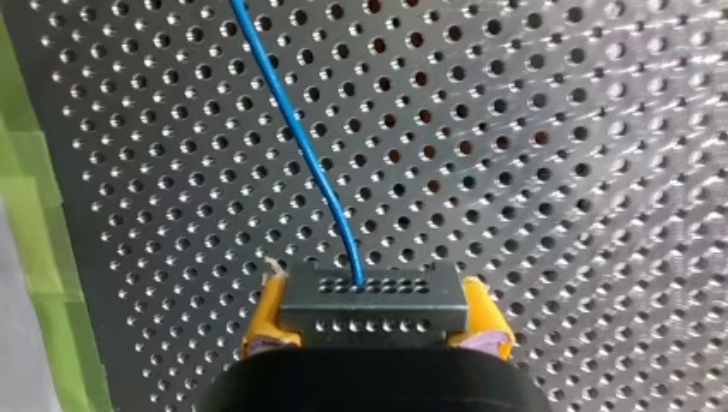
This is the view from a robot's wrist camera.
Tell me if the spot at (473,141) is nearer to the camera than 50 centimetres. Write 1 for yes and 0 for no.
1
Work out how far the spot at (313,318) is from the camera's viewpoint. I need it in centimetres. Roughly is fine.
11 centimetres
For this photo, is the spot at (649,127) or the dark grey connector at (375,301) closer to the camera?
the dark grey connector at (375,301)
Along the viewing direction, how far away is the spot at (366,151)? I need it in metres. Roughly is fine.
0.30 metres
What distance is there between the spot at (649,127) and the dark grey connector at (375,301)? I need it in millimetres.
227 millimetres
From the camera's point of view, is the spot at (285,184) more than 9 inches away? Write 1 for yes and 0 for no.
1
